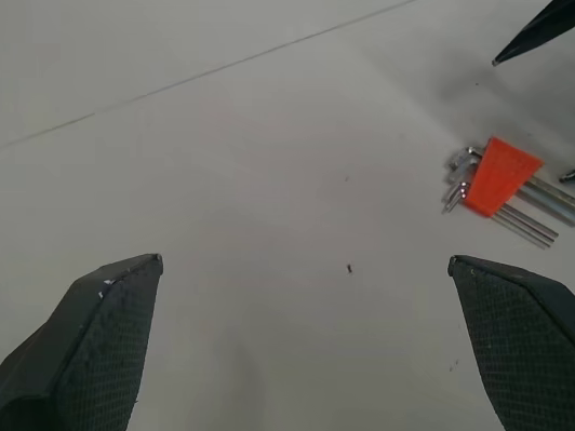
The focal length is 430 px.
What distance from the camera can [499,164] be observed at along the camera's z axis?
0.737 ft

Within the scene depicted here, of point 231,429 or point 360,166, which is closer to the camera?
point 231,429

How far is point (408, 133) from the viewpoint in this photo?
237 millimetres

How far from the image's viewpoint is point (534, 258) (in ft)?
0.643

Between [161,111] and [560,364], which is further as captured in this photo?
[161,111]

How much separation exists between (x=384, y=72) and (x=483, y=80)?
0.062 meters

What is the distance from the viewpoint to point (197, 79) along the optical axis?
0.250 m

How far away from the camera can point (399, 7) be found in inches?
12.49

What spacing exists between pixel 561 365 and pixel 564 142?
222 millimetres

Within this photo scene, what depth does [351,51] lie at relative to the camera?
0.279m

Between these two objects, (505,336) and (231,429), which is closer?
(505,336)

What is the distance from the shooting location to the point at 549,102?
0.870 feet

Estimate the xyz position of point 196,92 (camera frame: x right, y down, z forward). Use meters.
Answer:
(-0.052, -0.070, 0.243)

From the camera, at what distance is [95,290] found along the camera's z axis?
0.070 m

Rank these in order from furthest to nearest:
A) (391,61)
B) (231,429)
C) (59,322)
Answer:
(391,61), (231,429), (59,322)

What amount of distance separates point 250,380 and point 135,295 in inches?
2.80

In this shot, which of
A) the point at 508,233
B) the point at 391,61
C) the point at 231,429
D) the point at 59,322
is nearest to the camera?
the point at 59,322

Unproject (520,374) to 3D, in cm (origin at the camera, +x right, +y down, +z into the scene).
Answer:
(4.1, 2.8, 7.5)

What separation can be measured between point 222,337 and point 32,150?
142 mm

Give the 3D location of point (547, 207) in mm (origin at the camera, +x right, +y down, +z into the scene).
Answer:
(128, -4, 215)

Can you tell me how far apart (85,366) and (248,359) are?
0.088 m

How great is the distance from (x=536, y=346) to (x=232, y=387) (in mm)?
93

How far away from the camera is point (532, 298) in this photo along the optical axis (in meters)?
0.073
